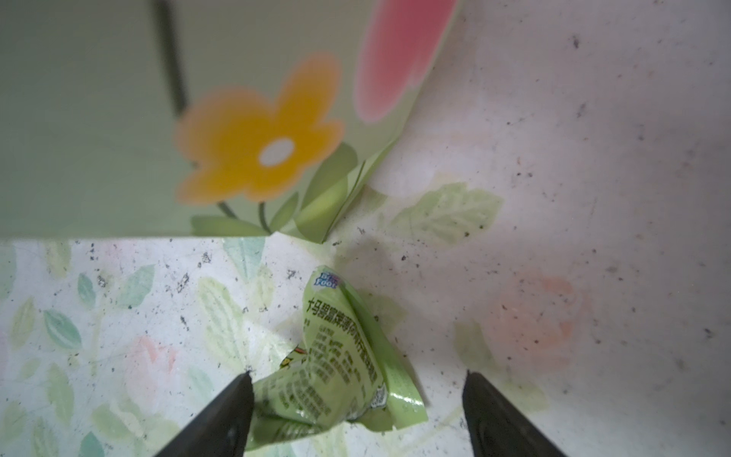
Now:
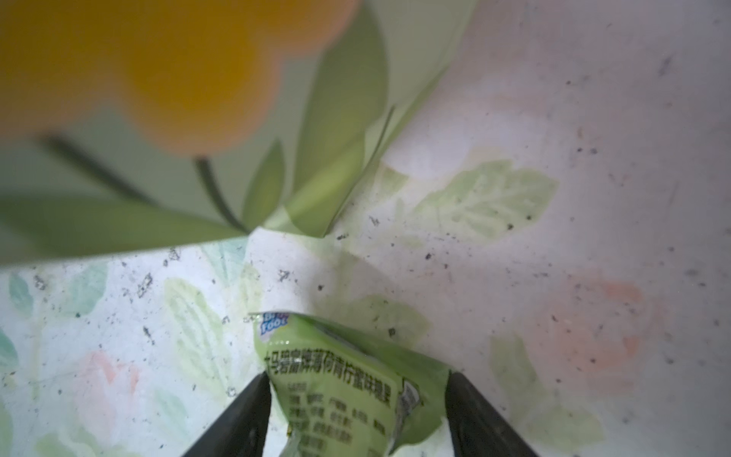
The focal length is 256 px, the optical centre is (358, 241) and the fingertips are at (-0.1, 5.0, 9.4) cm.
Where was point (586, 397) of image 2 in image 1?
[532, 372]
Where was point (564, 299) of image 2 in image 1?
[511, 292]
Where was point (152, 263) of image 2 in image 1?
[189, 265]
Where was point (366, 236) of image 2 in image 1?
[355, 243]
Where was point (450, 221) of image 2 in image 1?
[420, 230]
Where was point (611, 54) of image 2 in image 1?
[540, 101]
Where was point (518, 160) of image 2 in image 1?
[471, 182]
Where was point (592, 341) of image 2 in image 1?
[535, 325]
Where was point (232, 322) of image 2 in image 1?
[250, 312]
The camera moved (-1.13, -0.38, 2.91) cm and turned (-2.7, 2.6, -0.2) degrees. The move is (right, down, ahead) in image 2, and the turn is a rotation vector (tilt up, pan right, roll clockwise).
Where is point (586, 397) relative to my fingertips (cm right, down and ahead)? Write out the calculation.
In image 1: (532, 372)
Lens distortion: small
Without the rotation = (532, 372) rotated by (2.7, -2.6, 0.2) degrees = (512, 354)
Parallax in x = 512 - 586 = -74 px
Pixels from centre = 512 - 358 = 154 px
Depth = (focal length * move right - pixels from centre * move ahead) / parallax = (256 * (-1.13) - 154 * 2.91) / (-74) = (-289.28 - 448.14) / (-74) = -737.42 / (-74) = 10.0 cm
Right of the camera ~ 8.9 cm
Down from the camera ~ 5.6 cm
Offset = (right, down, depth) - fingertips = (8.9, 5.6, 10.0) - (-0.1, 5.0, 9.4) = (9.0, 0.6, 0.6) cm
Between the fingers? no
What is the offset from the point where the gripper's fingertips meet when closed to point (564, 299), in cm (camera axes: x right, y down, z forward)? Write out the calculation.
In image 1: (511, 292)
Lens distortion: small
Without the rotation = (511, 292) rotated by (2.7, -2.6, 0.2) degrees = (494, 279)
Parallax in x = 494 - 564 = -70 px
Pixels from centre = 494 - 358 = 136 px
Depth = (focal length * move right - pixels from centre * move ahead) / parallax = (256 * (-1.13) - 136 * 2.91) / (-70) = (-289.28 - 395.76) / (-70) = -685.04 / (-70) = 9.8 cm
Right of the camera = (x - centre x) * depth / focal length = (564 - 358) * 9.8 / 256 = 7.9 cm
Down from the camera = (y - centre y) * depth / focal length = (299 - 241) * 9.8 / 256 = 2.2 cm
Offset = (right, down, depth) - fingertips = (7.9, 2.2, 9.8) - (-0.1, 5.0, 9.4) = (8.0, -2.8, 0.4) cm
Between the fingers? no
